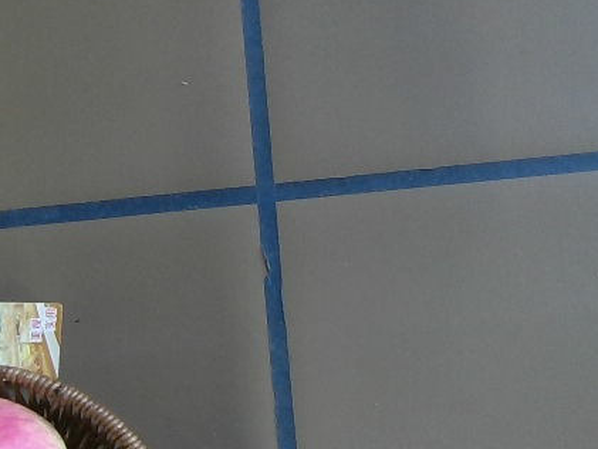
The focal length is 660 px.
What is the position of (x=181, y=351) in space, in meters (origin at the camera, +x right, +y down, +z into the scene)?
(-0.064, 0.069, 0.356)

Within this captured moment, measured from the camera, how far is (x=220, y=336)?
35.6 cm

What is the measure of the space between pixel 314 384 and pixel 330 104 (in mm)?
153

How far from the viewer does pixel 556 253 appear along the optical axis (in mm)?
351

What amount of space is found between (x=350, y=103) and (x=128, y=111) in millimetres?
123

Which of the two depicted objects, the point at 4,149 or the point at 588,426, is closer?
the point at 588,426

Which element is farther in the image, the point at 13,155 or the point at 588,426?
the point at 13,155

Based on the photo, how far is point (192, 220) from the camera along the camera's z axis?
0.361 metres

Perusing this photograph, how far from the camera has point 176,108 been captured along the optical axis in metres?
0.365

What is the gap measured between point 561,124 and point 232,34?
0.610 feet

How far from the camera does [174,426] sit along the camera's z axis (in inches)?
13.92

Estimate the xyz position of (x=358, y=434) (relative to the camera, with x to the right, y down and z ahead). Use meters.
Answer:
(0.032, 0.113, 0.350)

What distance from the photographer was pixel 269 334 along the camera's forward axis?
1.165 feet

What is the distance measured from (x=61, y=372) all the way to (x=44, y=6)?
0.674 feet

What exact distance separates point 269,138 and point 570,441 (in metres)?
0.228

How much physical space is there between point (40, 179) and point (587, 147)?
0.299 meters

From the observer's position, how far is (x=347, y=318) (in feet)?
1.160

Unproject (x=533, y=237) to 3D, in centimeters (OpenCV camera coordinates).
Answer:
(12.5, 0.7, 35.2)

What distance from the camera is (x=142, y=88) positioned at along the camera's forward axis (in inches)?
14.45

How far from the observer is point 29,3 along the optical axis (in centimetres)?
37.4
